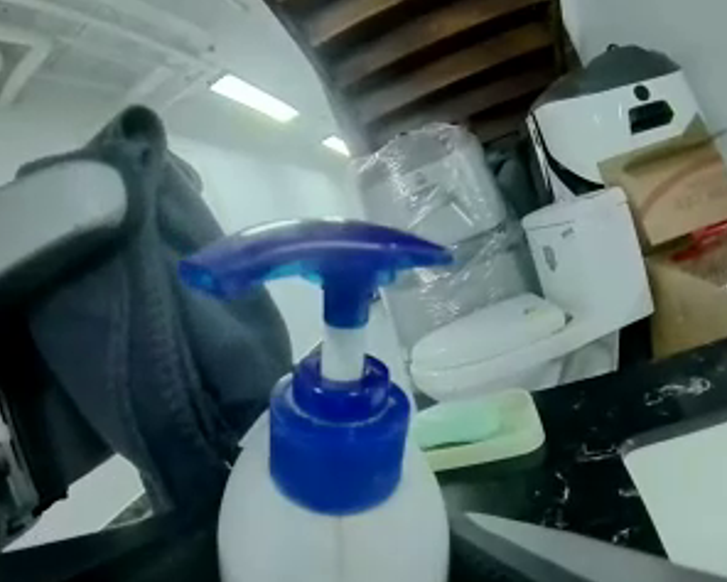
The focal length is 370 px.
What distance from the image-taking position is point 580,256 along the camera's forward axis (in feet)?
2.751

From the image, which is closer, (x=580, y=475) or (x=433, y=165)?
(x=580, y=475)

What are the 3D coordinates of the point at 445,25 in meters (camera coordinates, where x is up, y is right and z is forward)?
(1.290, 0.405, 1.622)

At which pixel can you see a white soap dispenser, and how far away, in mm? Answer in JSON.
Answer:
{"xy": [330, 546], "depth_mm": 59}

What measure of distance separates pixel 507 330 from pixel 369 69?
60.16 inches

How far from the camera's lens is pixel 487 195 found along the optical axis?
4.065 ft

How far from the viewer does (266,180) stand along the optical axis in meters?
3.517

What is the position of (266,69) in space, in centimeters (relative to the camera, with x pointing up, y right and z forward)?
(175.4, -73.6, 269.1)

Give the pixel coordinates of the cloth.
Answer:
(153,335)

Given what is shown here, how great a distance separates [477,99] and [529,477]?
2272 millimetres

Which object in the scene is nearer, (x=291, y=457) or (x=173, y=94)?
(x=291, y=457)

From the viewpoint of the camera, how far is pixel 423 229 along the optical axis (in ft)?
4.213

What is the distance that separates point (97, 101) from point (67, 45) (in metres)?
0.468

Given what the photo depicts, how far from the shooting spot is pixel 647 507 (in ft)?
0.560

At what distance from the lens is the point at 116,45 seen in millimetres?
1678

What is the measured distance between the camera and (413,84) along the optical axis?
192.5 cm

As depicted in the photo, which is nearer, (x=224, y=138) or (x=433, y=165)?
(x=433, y=165)

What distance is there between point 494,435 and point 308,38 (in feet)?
6.159

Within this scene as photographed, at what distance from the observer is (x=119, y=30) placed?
1469 millimetres
